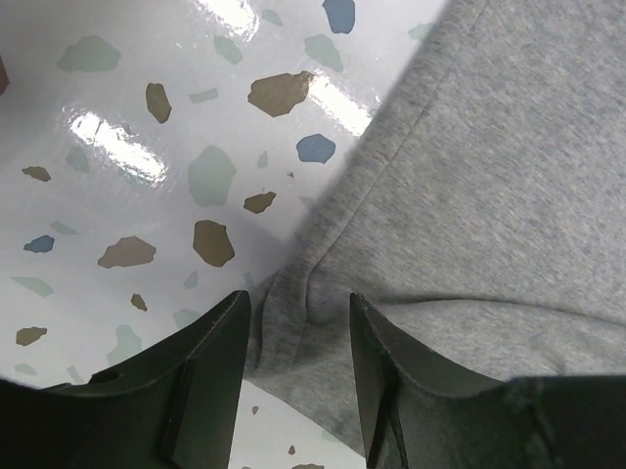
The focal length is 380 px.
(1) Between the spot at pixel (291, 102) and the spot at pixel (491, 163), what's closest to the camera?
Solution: The spot at pixel (291, 102)
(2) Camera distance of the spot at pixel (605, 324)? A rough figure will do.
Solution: About 8 inches
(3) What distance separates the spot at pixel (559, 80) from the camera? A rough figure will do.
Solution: About 7 inches
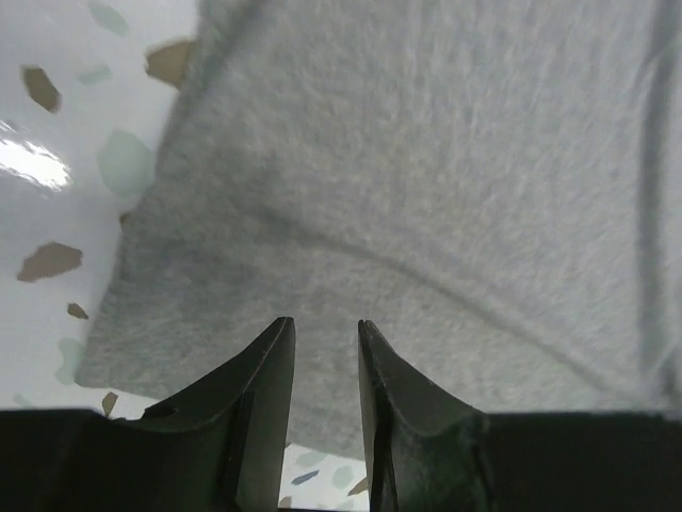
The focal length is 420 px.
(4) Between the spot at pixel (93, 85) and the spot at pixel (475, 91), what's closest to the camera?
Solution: The spot at pixel (93, 85)
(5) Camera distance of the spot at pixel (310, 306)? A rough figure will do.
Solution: About 8 inches
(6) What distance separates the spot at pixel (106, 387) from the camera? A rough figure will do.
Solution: About 7 inches
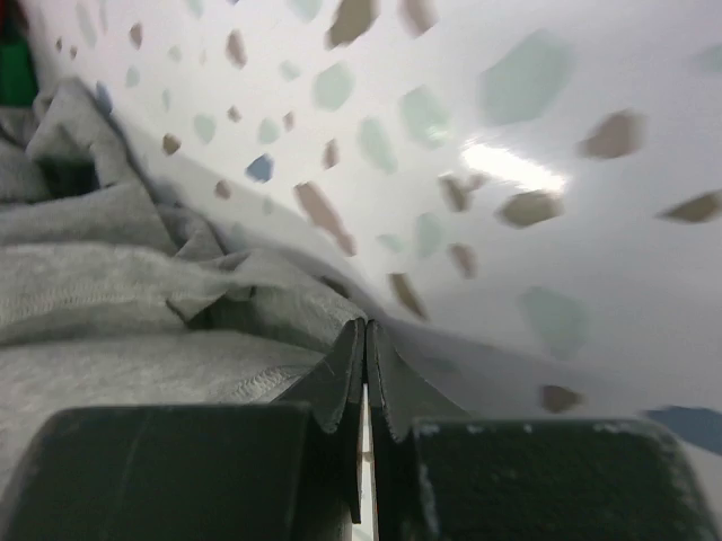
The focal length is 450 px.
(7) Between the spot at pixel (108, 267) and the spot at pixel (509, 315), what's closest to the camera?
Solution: The spot at pixel (509, 315)
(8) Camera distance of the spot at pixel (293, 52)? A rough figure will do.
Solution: About 5 inches
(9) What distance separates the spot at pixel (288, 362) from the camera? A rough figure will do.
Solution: About 6 inches
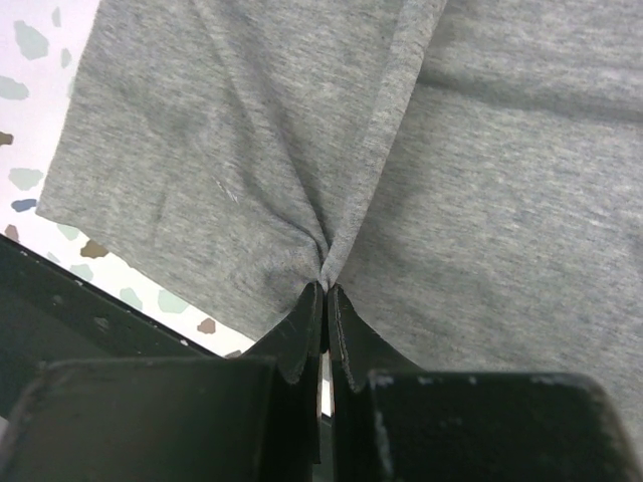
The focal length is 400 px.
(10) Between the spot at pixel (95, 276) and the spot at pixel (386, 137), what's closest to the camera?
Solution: The spot at pixel (386, 137)
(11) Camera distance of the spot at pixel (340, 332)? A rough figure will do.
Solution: About 4 inches
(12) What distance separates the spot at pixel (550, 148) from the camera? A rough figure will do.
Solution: About 6 inches
